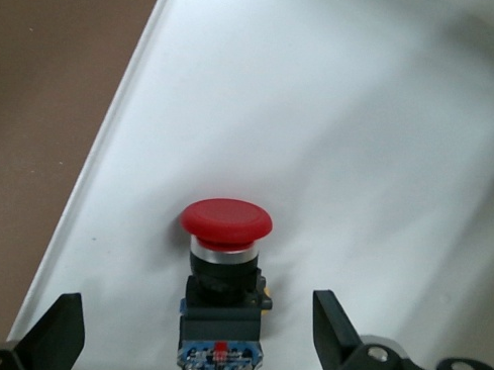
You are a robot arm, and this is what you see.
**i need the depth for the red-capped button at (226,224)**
0.16 meters

